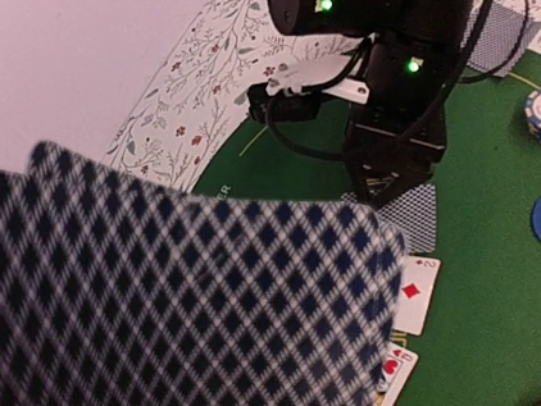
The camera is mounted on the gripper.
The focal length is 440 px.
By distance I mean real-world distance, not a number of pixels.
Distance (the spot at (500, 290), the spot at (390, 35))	20 cm
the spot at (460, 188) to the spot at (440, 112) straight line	9 cm
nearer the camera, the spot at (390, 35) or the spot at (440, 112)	the spot at (390, 35)
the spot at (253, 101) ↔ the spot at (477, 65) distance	23 cm
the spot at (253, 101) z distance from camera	32 cm
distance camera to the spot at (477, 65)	37 cm
